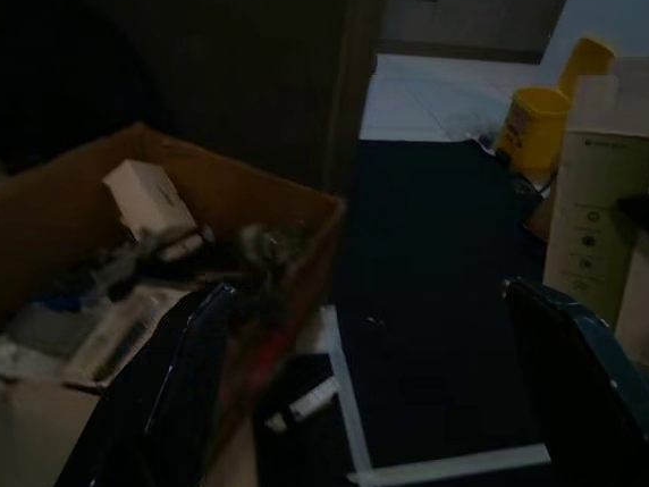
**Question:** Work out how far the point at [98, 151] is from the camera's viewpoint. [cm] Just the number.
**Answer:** 53.3

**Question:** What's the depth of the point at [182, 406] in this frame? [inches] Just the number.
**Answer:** 2.9

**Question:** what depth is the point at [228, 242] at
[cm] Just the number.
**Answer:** 59.4

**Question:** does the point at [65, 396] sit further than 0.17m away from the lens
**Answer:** yes

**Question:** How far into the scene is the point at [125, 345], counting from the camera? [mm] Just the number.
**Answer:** 436

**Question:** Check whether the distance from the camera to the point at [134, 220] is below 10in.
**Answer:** no

